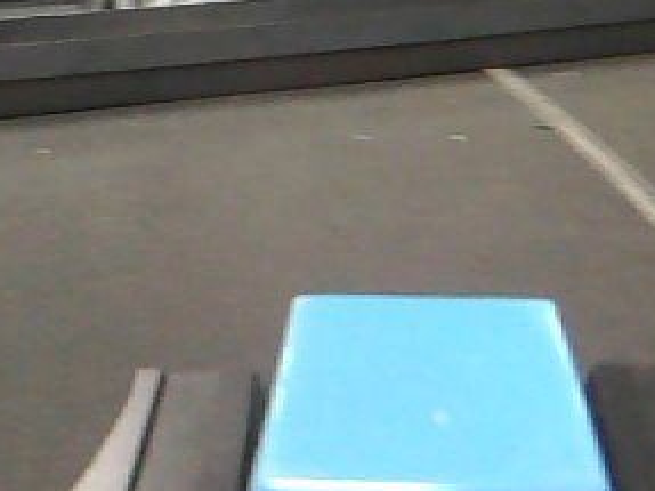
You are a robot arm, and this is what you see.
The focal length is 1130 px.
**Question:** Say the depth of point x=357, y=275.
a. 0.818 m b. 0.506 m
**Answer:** a.

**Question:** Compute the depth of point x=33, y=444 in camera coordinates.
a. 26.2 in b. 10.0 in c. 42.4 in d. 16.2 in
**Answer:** a.

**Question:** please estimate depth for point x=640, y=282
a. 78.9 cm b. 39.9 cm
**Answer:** a.

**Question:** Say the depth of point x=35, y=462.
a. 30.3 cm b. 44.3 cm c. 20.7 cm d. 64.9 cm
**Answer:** d.

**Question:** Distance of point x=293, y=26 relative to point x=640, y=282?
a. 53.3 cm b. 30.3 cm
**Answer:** a.

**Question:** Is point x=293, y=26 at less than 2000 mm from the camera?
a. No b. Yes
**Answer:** b.

